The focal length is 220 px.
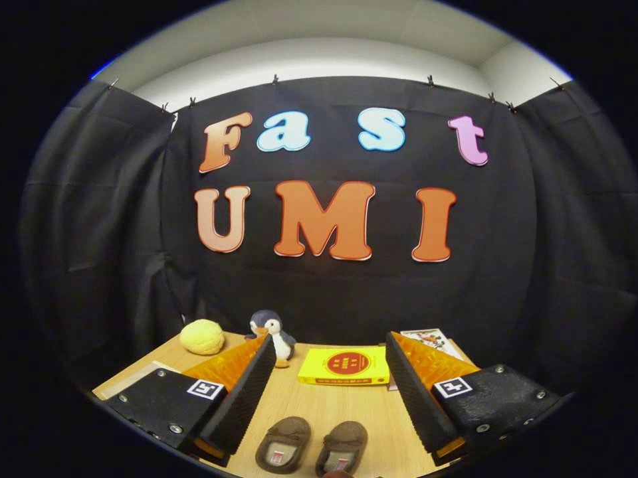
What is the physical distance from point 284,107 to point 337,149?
378 millimetres

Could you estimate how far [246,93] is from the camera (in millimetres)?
861

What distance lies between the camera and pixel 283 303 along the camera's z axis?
0.84 metres

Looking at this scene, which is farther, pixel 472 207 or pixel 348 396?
pixel 472 207

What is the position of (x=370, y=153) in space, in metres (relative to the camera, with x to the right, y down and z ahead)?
(0.184, -0.366, 0.731)

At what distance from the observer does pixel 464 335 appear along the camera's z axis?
0.68 meters

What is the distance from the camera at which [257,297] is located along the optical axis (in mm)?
875

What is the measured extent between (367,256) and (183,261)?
2.943 ft

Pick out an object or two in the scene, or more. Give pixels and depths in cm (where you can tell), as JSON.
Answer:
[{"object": "plush penguin", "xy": [281, 349], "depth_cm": 60.7}, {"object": "yellow ball", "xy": [201, 336], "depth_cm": 59.0}, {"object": "wooden worktop", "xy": [326, 411]}]

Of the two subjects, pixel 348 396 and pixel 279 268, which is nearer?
pixel 348 396

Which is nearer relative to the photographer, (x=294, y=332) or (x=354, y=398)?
(x=354, y=398)

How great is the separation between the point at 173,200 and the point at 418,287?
1259 millimetres

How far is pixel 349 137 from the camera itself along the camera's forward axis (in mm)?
748

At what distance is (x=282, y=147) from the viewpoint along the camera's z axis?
0.81 meters

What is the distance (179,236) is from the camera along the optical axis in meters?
0.96

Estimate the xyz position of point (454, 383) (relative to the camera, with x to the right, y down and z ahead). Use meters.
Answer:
(0.058, 0.072, 0.060)

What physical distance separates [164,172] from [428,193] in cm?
134.3

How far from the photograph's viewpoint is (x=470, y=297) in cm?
67.9
